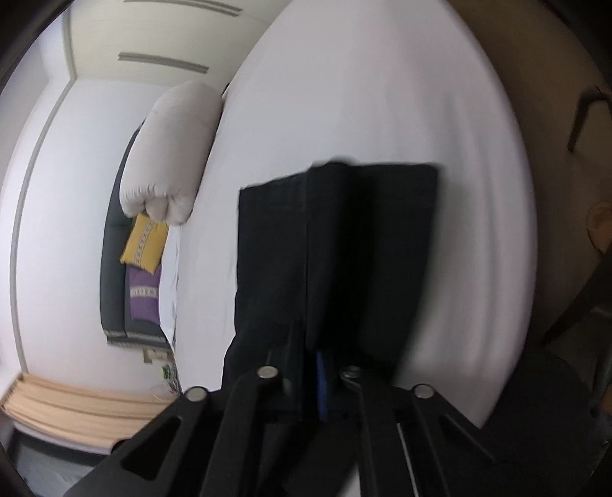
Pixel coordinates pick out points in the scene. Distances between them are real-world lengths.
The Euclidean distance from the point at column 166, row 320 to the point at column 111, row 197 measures 1.17 meters.
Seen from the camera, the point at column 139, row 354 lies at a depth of 1.68 meters.
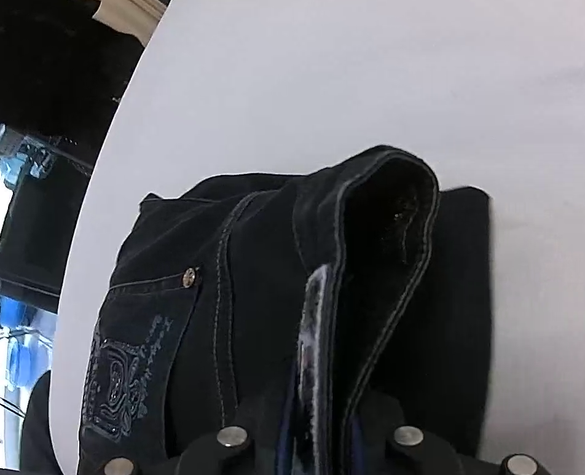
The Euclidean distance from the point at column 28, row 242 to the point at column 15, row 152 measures 0.48 meters.
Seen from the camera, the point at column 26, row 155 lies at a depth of 1.39 meters.
